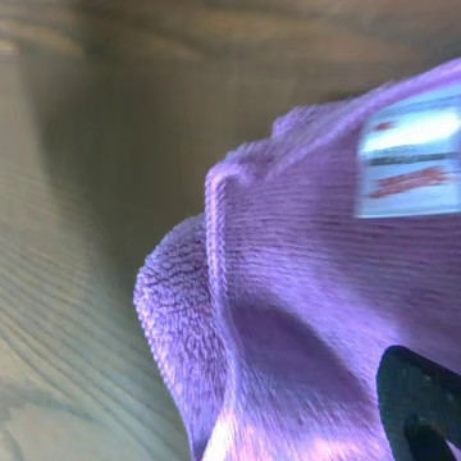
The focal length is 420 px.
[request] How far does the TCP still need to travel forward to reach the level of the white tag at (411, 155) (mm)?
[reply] 35
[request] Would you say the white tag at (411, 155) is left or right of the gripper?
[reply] right
